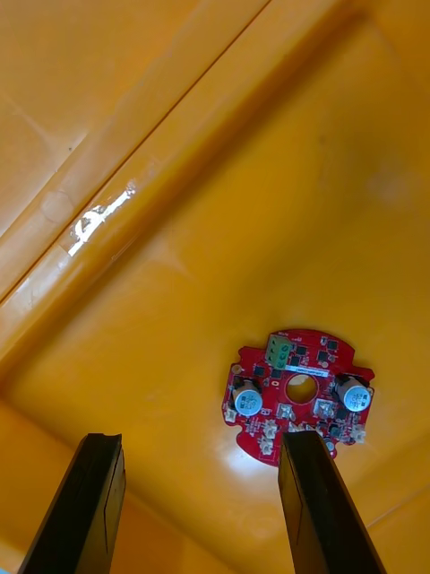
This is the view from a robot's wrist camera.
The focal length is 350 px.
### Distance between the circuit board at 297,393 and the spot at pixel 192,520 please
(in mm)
About 133 millimetres, straight-line.

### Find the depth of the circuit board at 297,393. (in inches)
I'd estimate 8.7 inches.

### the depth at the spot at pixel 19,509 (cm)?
19.1 centimetres or so.

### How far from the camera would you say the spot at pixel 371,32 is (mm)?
Maybe 170 millimetres.

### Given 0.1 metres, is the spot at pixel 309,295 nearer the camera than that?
no

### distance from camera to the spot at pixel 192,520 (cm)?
I'd say 25.8 centimetres.

